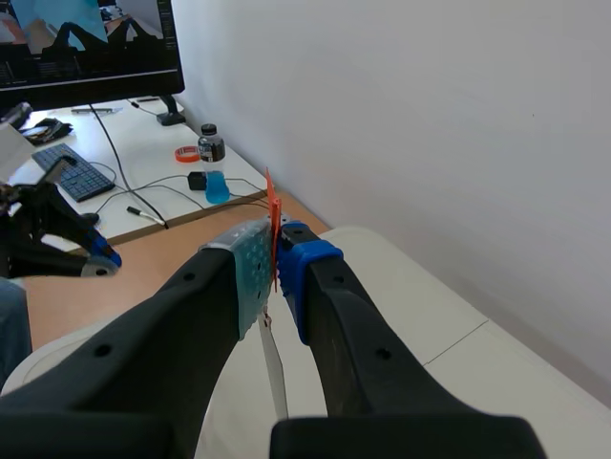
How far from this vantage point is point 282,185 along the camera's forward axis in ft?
3.824

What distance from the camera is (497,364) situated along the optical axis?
0.442m

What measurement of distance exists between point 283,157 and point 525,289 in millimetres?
730

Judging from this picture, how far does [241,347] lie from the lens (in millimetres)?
455

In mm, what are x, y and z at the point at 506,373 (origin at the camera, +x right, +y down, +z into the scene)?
(229, 171, 433)

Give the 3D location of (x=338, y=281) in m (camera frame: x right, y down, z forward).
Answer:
(0.007, 0.013, 0.093)

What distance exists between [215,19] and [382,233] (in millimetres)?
880

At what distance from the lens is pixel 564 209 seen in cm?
50.7

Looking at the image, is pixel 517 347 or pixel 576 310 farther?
pixel 576 310

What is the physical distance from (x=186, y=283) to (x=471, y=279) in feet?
2.230

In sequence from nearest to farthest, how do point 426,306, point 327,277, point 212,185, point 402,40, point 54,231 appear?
point 327,277 → point 54,231 → point 426,306 → point 402,40 → point 212,185

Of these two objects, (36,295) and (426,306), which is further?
(36,295)

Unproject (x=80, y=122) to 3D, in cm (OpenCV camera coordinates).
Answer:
(-94.3, -42.6, 151.1)

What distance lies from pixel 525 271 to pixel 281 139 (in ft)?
2.386

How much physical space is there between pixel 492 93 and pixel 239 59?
0.827 metres

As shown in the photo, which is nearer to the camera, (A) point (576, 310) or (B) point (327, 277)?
(B) point (327, 277)

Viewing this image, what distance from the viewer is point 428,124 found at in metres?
0.647

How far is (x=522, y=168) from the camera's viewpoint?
21.11 inches

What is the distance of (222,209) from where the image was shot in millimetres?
1071

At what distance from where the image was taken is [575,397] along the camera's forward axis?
410 mm

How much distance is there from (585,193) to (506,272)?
182 millimetres

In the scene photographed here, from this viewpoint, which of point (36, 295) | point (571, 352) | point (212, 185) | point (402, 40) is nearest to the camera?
point (571, 352)

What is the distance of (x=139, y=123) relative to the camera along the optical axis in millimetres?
1527
